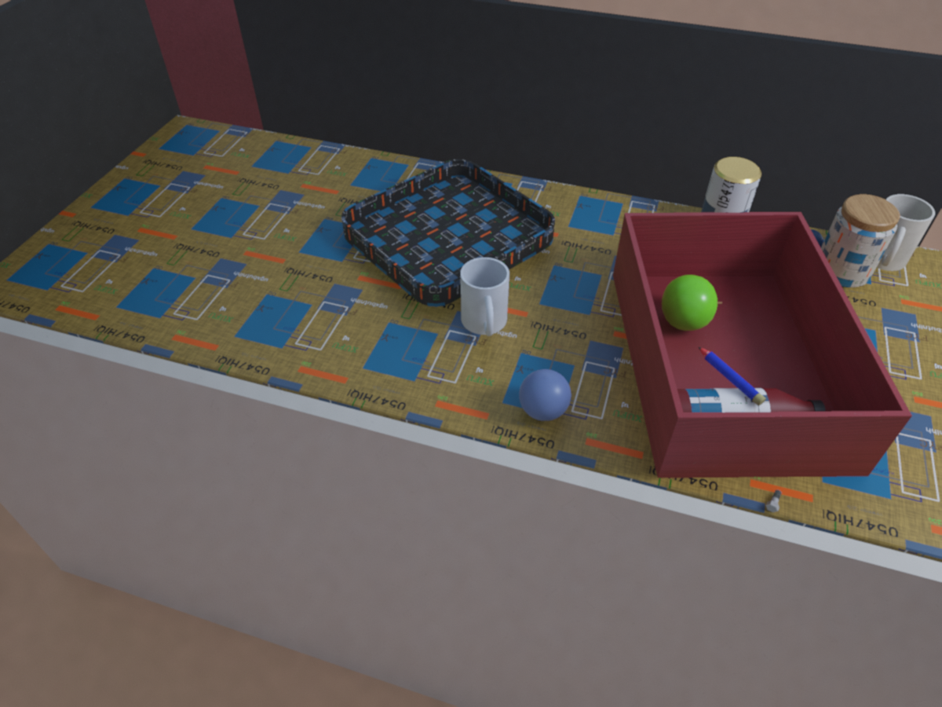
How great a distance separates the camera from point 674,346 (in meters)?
1.029

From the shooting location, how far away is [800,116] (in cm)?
140.5

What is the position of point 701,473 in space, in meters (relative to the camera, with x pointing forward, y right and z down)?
(0.873, 0.281, 0.146)

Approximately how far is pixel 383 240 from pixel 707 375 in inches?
22.06

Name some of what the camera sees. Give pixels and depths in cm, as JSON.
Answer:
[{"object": "tray", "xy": [446, 228], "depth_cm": 121.8}, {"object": "marker", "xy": [733, 377], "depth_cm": 89.0}]

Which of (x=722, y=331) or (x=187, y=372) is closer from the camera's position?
(x=187, y=372)

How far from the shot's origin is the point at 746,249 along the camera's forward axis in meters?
1.094

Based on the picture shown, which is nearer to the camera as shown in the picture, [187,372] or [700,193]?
[187,372]

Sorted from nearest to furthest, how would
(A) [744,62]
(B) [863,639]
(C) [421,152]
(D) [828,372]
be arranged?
(B) [863,639] < (D) [828,372] < (A) [744,62] < (C) [421,152]

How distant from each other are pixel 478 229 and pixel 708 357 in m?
0.471

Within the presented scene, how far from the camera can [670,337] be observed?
1.041 metres

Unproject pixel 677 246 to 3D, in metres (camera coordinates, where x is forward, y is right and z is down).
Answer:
(1.089, 0.313, -0.163)

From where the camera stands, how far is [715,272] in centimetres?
112.8

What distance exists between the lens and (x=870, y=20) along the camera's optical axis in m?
3.383

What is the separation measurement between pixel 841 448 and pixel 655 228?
0.405 m

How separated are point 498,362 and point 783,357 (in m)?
0.403

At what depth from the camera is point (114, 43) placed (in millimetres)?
1284

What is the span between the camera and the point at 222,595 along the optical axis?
4.179ft
